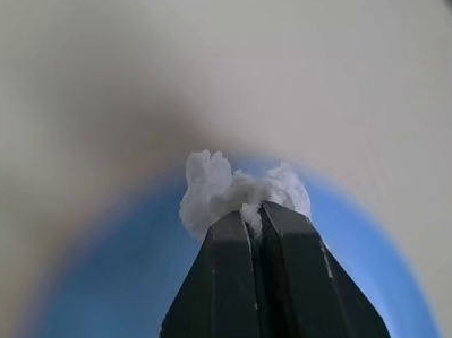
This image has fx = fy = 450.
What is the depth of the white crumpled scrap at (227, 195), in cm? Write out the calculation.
Real span ≈ 3.1 cm
Opposite edges: (184, 195), (308, 195)
Apparent span = 308 − 184 = 124 px
Distance from the camera = focal length × real span ÷ apparent span = 450 × 3.1 ÷ 124 = 11.2 cm
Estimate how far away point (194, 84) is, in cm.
21.7
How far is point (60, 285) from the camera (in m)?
0.15
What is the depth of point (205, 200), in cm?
11.0
